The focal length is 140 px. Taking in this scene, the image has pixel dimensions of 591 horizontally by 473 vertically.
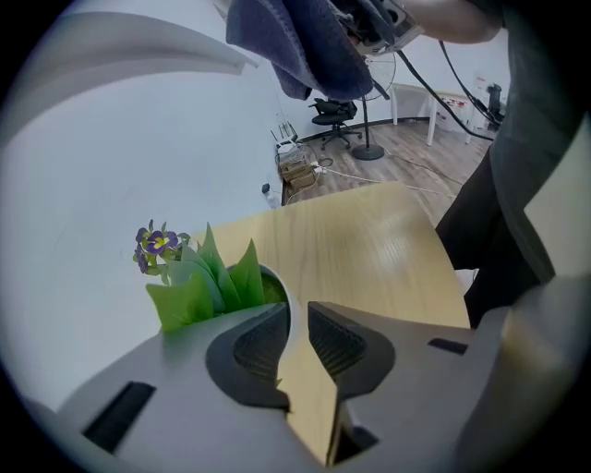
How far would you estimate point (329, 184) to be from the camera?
1425 millimetres

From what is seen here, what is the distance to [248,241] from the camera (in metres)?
0.291

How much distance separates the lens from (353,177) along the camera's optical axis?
4.426ft

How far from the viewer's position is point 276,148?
1.553 m

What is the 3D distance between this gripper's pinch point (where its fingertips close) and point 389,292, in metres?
0.138

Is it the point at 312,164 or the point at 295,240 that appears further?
the point at 312,164

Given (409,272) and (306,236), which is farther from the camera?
(306,236)

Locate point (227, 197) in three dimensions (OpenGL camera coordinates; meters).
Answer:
(-0.331, 0.189, -0.624)

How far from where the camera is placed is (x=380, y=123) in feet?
6.093

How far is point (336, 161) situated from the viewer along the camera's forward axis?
1594 millimetres

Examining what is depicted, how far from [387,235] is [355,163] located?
162.9cm

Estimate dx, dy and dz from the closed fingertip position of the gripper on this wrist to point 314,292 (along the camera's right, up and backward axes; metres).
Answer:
(0.020, -0.032, -0.090)

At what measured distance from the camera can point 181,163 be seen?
1.272ft

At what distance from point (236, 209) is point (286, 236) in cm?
51.9

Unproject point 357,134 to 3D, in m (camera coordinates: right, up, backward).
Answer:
(0.983, 1.612, -1.805)

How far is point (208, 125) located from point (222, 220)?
0.511 meters

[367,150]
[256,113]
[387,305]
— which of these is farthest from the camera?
[367,150]

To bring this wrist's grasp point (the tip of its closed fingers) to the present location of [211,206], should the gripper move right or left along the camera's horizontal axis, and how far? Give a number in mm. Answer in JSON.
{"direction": "left", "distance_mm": 353}

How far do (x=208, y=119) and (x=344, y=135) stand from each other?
2.128m

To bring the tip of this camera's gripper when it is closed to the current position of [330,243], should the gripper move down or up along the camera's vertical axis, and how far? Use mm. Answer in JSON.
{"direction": "up", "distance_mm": 41}

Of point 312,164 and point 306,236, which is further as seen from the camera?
point 312,164

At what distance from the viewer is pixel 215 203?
0.540 meters

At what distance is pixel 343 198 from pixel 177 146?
600mm

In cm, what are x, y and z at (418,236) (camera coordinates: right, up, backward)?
(20.5, 0.0, -18.7)

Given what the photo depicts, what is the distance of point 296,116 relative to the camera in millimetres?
1797

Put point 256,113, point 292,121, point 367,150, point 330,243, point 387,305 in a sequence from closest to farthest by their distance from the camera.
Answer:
1. point 387,305
2. point 330,243
3. point 256,113
4. point 367,150
5. point 292,121

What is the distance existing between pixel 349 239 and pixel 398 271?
0.091 m
